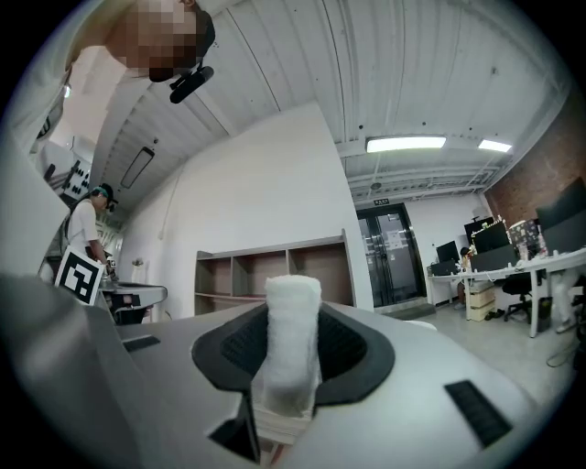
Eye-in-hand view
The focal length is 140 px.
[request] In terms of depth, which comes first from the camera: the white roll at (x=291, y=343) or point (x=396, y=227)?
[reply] The white roll at (x=291, y=343)
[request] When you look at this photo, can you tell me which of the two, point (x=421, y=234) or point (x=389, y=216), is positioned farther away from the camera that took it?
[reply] Point (x=389, y=216)
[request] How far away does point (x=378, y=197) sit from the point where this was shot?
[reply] 2.92 m
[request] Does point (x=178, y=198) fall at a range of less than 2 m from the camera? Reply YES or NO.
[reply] YES
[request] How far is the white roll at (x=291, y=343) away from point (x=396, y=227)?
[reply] 3.94 m
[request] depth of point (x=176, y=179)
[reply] 1.50 m
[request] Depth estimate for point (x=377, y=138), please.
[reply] 1.24 m
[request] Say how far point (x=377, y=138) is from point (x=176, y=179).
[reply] 2.62 m
